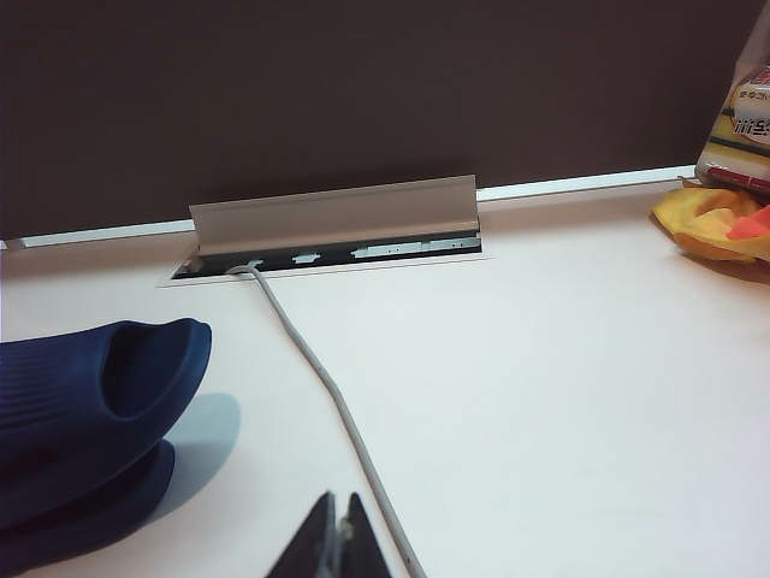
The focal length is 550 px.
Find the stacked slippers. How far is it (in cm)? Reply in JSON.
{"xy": [84, 385], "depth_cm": 32.4}
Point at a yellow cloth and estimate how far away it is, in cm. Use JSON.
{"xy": [716, 222], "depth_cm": 51.6}
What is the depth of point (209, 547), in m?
0.339
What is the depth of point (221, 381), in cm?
47.9
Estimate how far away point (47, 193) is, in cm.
75.6
